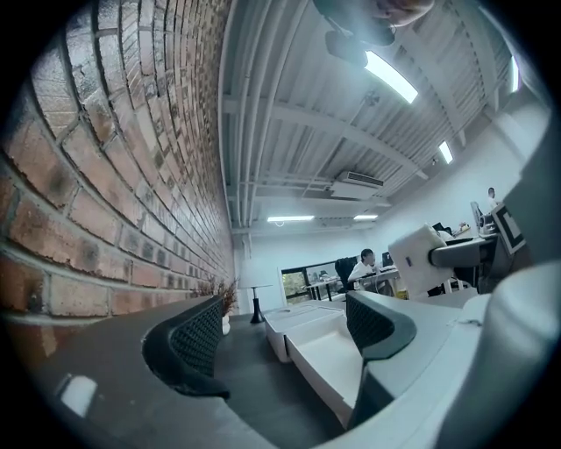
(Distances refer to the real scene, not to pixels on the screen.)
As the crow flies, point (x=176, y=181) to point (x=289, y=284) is 13.8 feet.
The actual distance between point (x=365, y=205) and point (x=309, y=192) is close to 7.2 feet.
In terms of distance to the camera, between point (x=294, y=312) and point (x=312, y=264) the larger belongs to point (x=312, y=264).
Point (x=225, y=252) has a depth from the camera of 6.3 feet.
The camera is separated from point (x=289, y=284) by 13.1 feet.
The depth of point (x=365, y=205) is 12.7 feet.
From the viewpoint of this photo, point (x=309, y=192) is 10.2 feet away.
